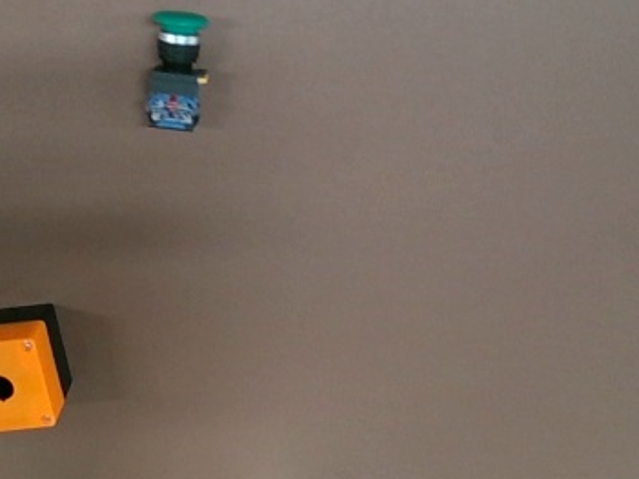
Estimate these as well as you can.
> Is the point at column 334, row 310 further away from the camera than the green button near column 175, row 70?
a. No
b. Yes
b
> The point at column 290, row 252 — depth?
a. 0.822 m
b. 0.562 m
b
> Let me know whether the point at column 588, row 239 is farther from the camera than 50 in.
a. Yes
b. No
b
